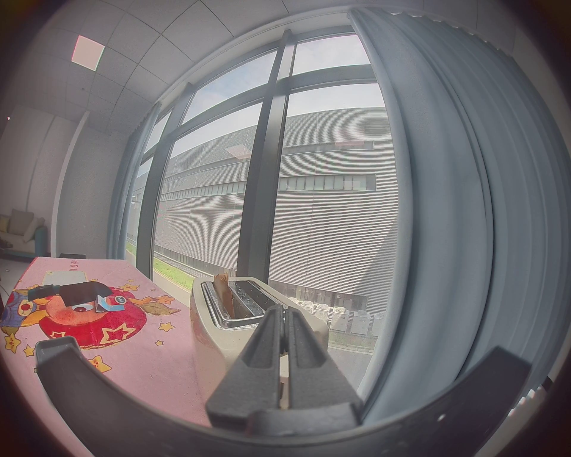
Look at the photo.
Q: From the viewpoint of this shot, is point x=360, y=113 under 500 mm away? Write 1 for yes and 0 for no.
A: 0
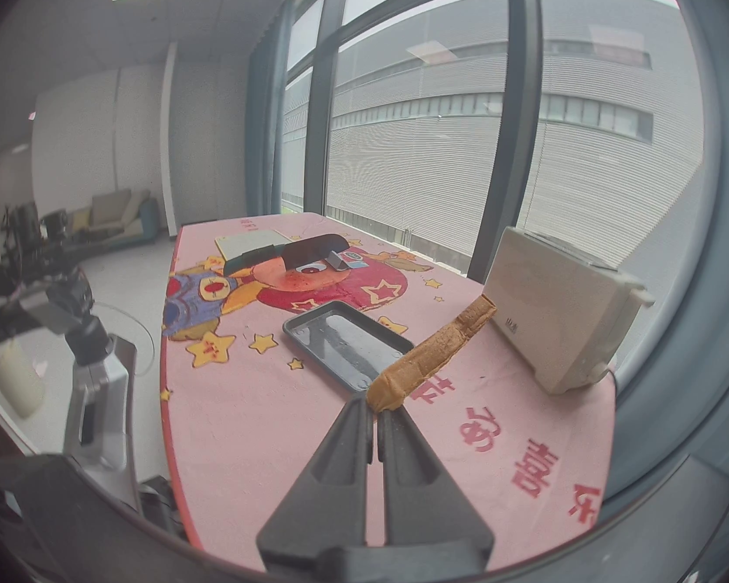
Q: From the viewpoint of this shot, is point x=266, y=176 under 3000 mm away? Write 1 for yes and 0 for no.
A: 1
